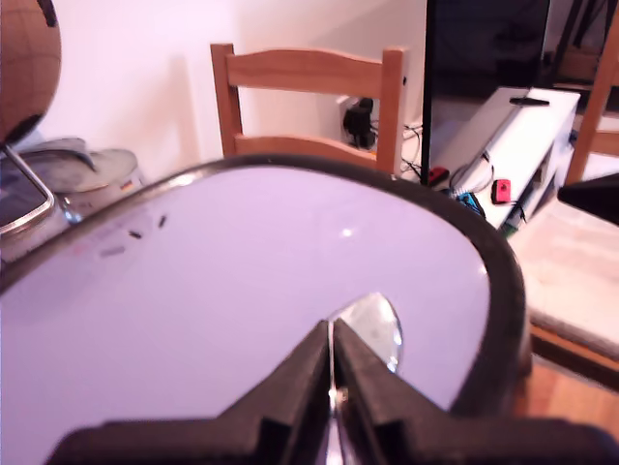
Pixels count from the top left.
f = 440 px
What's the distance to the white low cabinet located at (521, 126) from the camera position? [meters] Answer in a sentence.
The z-distance from the camera to the white low cabinet located at (521, 126) is 1.175 meters.
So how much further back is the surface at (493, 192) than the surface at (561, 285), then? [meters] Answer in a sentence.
The distance from the camera to the surface at (493, 192) exceeds that to the surface at (561, 285) by 0.263 meters.
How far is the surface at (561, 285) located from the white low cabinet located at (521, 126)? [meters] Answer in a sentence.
From the surface at (561, 285) to the white low cabinet located at (521, 126) it is 0.661 meters.
